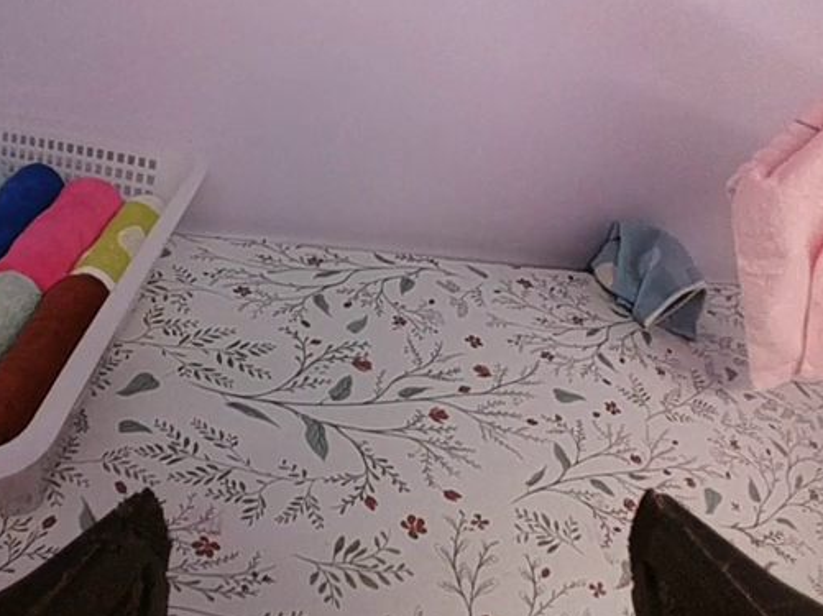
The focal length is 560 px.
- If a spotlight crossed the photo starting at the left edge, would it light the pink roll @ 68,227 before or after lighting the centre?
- before
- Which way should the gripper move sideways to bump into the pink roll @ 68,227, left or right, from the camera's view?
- left
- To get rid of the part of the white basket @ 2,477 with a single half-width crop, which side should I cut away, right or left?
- left
